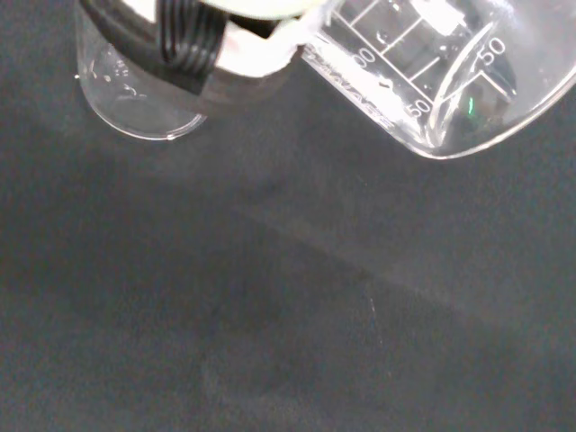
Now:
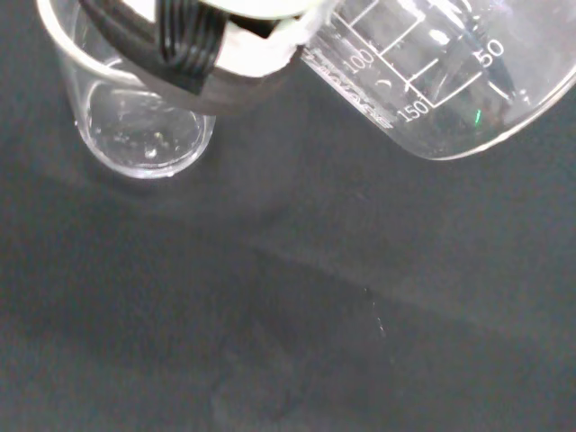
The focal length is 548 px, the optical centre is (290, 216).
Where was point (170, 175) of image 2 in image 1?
[170, 139]
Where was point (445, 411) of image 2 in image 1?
[431, 395]
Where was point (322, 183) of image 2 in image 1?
[322, 161]
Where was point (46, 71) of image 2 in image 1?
[49, 20]
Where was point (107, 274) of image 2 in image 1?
[100, 232]
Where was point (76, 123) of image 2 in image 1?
[77, 77]
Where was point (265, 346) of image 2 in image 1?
[257, 318]
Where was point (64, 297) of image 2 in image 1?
[54, 251]
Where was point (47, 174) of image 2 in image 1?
[43, 124]
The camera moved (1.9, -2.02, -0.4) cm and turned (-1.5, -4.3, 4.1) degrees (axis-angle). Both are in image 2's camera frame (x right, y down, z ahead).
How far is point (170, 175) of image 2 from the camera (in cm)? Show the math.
In image 1: (170, 139)
Lens distortion: small
With the camera's turn undone = (170, 139) rotated by (1.5, 4.3, -4.1) degrees = (206, 133)
Shift in y = 133 - 175 = -42 px
Pixels from centre = 133 - 216 = -83 px
Depth = (focal length * move down - pixels from centre * move ahead) / shift = (548 * (-2.02) - (-83) * (-0.4)) / (-42) = (-1106.96 - 33.2) / (-42) = -1140.16 / (-42) = 27.1 cm
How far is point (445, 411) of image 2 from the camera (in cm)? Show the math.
In image 1: (431, 395)
Lens distortion: small
With the camera's turn undone = (431, 395) rotated by (1.5, 4.3, -4.1) degrees = (487, 371)
Shift in x = 487 - 445 = 42 px
Pixels from centre = 487 - 290 = 197 px
Depth = (focal length * move right - pixels from centre * move ahead) / shift = (548 * 1.9 - 197 * (-0.4)) / 42 = (1041.2 - (-78.8)) / 42 = 1120 / 42 = 26.7 cm
